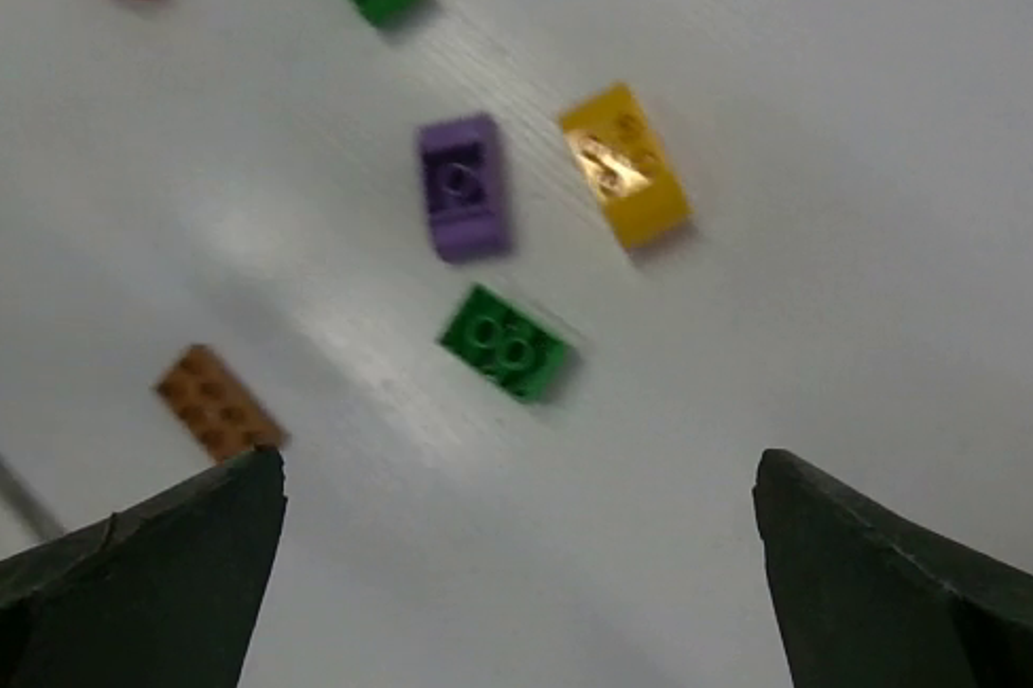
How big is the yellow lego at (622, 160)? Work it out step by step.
True size ≈ 5.9 cm
Edges: (591, 100), (660, 233)
Size in pixels = √((660 - 591)² + (233 - 100)²) = 150 px
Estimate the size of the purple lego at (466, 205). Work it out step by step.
True size ≈ 5.8 cm
Edges: (455, 122), (473, 256)
Size in pixels = √((473 - 455)² + (256 - 122)²) = 135 px
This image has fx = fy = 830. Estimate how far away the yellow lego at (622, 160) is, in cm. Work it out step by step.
Depth = focal length × true size / size in pixels = 830 × 5.9 / 150 = 32.6 cm
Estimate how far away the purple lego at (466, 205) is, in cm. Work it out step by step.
Depth = focal length × true size / size in pixels = 830 × 5.8 / 135 = 35.7 cm
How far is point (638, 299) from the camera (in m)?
0.357
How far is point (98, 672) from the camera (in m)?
0.089
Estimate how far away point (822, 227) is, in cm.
34.3
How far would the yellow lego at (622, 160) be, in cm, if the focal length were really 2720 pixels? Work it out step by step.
Depth = focal length × true size / size in pixels = 2720 × 5.9 / 150 = 107.0 cm
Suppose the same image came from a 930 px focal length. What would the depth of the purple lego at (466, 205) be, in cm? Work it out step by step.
Depth = focal length × true size / size in pixels = 930 × 5.8 / 135 = 40.0 cm
